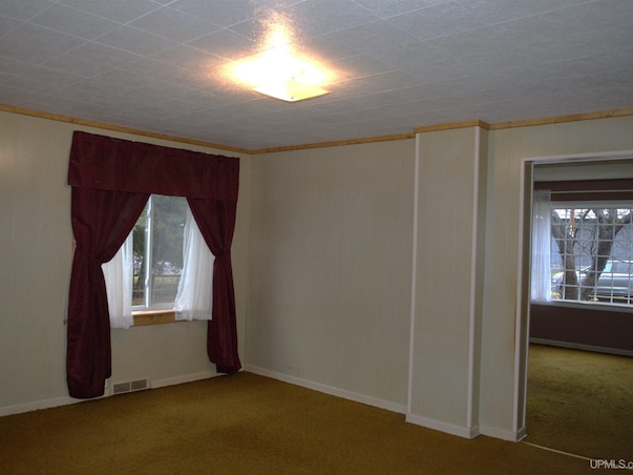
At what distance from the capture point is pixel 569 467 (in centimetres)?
375

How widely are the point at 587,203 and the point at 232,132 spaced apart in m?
5.89

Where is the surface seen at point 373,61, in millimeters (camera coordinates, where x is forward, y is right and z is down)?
(3040, 318, -985)

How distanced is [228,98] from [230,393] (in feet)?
9.46

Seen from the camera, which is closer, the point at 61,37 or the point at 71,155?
the point at 61,37

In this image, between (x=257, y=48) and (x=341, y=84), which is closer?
(x=257, y=48)

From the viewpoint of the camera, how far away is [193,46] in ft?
9.48

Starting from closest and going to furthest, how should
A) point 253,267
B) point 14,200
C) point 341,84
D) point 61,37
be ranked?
point 61,37 < point 341,84 < point 14,200 < point 253,267

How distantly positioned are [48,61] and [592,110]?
143 inches

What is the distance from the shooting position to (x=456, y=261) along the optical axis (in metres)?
4.39

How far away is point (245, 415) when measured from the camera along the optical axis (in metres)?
4.63

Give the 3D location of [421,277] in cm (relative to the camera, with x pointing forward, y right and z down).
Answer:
(457, 88, 34)

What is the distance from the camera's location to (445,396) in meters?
4.39

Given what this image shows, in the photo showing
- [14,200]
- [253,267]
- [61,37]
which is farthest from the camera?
[253,267]

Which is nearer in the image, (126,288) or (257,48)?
(257,48)

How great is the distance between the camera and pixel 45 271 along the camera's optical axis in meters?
4.60

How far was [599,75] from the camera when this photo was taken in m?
3.11

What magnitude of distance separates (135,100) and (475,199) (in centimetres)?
272

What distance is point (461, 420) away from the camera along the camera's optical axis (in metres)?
4.30

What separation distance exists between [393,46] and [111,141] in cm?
309

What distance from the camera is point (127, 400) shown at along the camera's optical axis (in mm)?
4917

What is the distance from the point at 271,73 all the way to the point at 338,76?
1.35ft

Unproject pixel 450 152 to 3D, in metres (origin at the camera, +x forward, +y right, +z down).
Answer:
(4.44, 1.10, -0.69)
